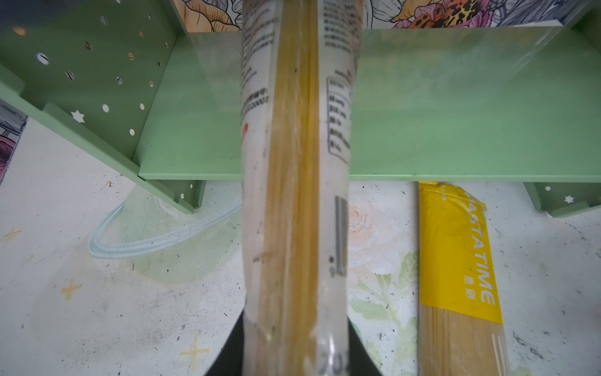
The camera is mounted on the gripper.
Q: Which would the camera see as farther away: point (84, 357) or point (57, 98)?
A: point (84, 357)
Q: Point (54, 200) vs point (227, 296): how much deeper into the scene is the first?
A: approximately 6.1 centimeters
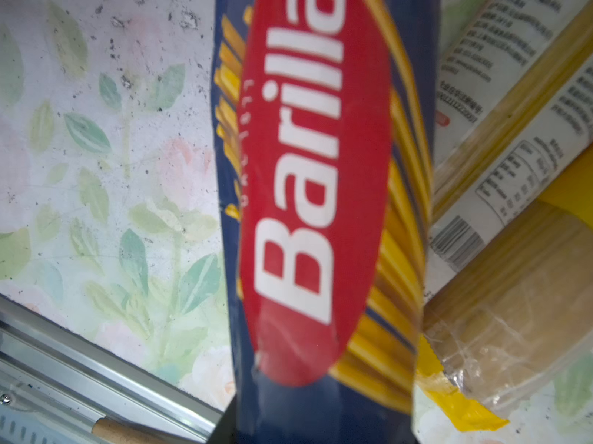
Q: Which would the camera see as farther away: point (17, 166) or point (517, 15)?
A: point (17, 166)
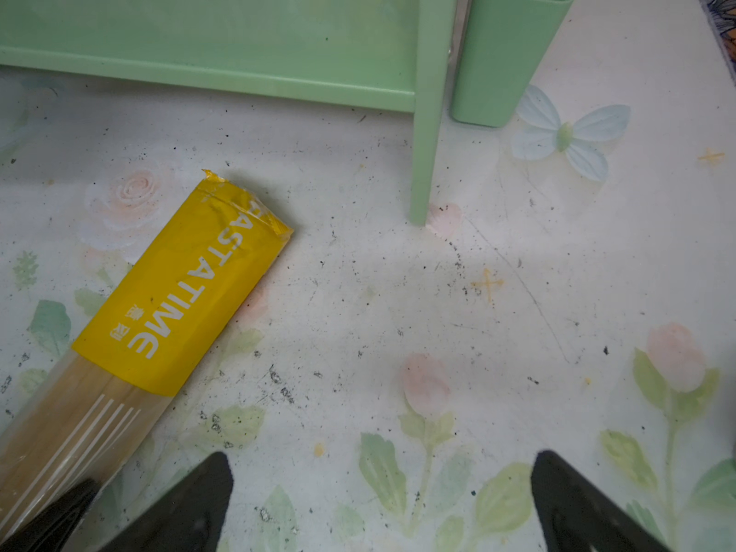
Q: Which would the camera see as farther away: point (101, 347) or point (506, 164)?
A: point (506, 164)
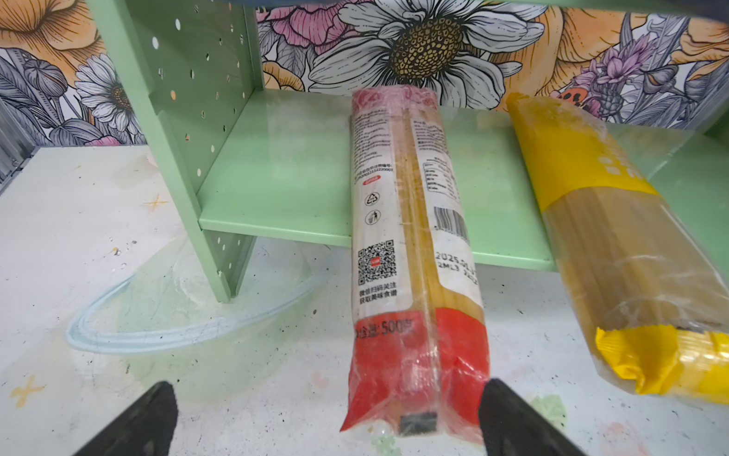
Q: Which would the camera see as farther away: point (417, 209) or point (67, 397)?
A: point (67, 397)
